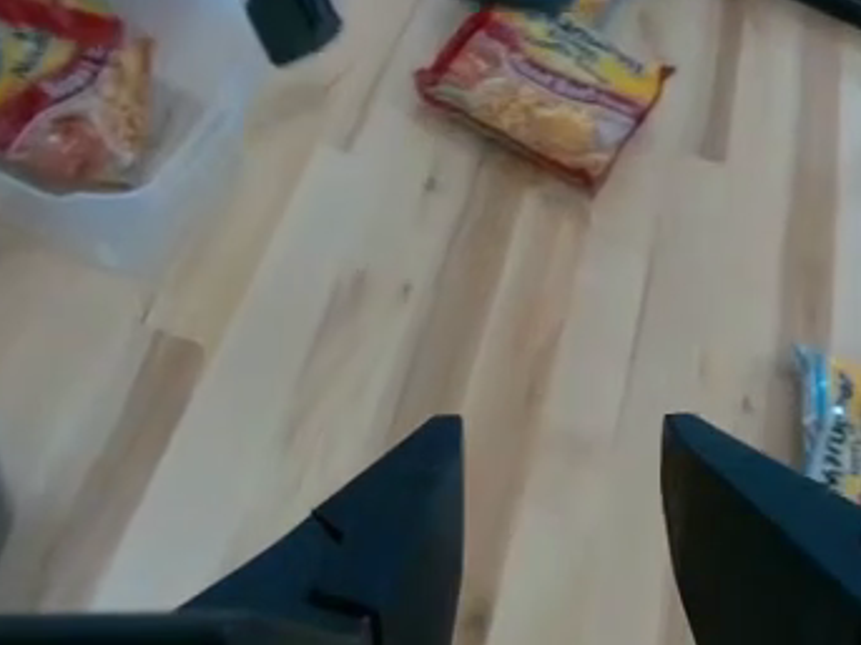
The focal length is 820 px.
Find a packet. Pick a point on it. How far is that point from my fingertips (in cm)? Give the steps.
Where the fingertips would meet: pixel (562, 452), depth ~ 11.0 cm
Packet: pixel (533, 76), depth ~ 51.9 cm
Ahead = object depth - fingertip depth = 51.9 - 11.0 = 40.9 cm
Right of the fingertips ~ 2.0 cm
Down from the fingertips ~ -16.8 cm
Distance = sqrt(ahead**2 + right**2 + down**2) = sqrt(40.9**2 + 2.0**2 + (-16.8)**2) = 44.3 cm
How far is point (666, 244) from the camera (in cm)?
53.4
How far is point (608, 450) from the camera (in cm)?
45.5
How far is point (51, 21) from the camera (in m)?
0.321
